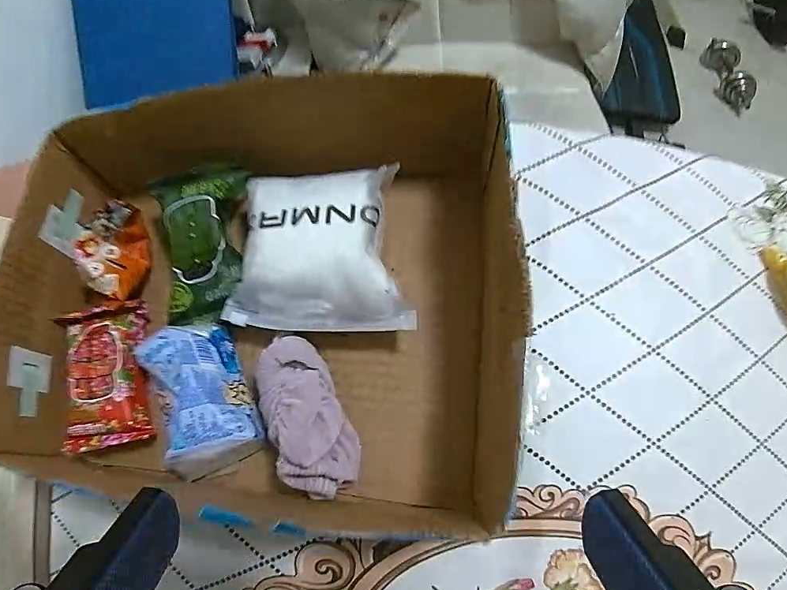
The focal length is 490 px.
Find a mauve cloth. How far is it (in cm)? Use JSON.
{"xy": [318, 446], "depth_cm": 27.4}
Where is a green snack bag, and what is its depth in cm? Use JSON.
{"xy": [200, 203], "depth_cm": 31.2}
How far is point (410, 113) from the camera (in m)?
0.29
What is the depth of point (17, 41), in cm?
50.0
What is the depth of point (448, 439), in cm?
30.9
